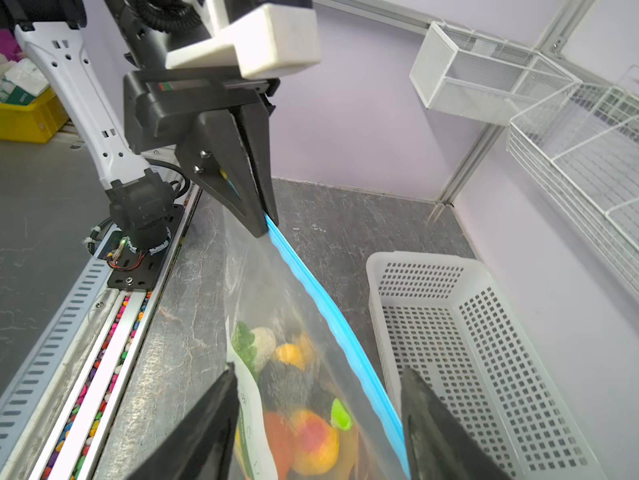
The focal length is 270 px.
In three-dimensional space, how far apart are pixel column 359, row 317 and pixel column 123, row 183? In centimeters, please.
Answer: 44.6 cm
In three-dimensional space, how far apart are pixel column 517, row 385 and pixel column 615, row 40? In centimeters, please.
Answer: 59.7 cm
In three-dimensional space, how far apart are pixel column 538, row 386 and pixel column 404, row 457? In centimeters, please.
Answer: 46.2 cm
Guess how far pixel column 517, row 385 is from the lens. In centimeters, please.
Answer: 44.1 cm
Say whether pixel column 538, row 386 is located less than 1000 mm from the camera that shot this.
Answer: yep
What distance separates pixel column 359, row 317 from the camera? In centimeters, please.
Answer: 52.1 cm
